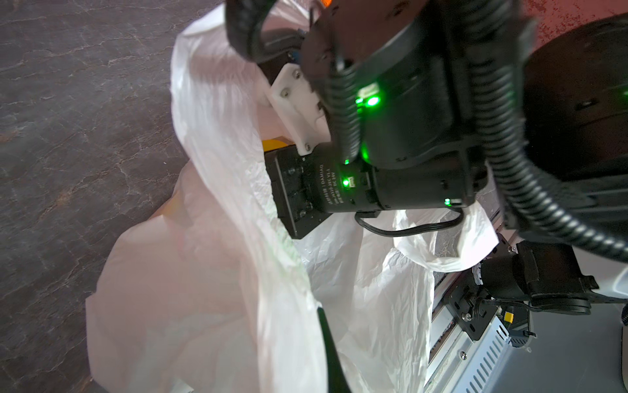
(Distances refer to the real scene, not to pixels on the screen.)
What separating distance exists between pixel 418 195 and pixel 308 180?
0.077 m

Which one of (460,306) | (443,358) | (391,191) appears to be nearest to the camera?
(391,191)

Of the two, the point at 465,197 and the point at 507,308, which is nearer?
the point at 465,197

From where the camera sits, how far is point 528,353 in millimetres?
359

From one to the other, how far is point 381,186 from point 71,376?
12.73 inches

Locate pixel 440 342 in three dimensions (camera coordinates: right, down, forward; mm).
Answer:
(190, 202, 324)

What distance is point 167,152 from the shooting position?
311 millimetres

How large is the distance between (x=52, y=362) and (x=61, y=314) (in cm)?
3.9

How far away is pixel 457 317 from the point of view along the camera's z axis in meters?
0.341

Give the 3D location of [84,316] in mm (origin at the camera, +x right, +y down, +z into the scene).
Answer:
(-232, 116, 225)

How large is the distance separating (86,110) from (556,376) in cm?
80.4

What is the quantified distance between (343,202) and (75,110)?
1.255ft

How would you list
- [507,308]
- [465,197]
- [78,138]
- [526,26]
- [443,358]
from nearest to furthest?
[526,26] → [465,197] → [78,138] → [443,358] → [507,308]

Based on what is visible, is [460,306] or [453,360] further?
[460,306]

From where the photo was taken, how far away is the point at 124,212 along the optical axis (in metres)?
0.269

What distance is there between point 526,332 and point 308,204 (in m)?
0.459

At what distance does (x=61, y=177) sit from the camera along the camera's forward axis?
0.862ft

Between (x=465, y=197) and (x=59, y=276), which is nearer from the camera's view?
(x=465, y=197)

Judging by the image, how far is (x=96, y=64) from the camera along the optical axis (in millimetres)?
328

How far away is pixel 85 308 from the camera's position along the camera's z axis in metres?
0.227

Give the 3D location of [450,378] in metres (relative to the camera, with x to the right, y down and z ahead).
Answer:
(0.193, 0.239, 0.306)

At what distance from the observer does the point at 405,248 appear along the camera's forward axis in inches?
7.81

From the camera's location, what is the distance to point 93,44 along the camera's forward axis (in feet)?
1.113
